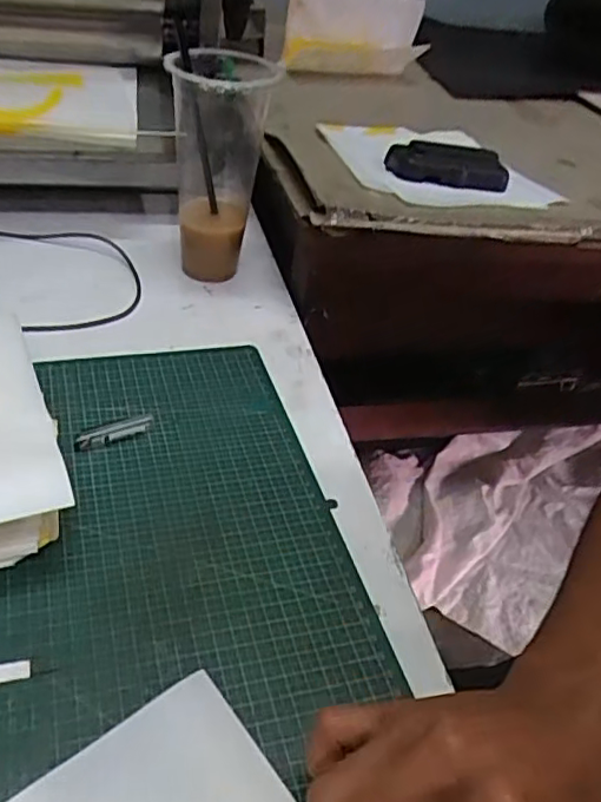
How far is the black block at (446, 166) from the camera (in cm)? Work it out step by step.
Edge pixels: (383, 158), (509, 172)
Real size ~ 11.2 cm
Apparent size = sqrt((509 - 383)**2 + (172 - 158)**2) = 127 px
Focal length ~ 680 px
Depth = focal length * real size / apparent size = 680 * 11.2 / 127 = 60.0 cm
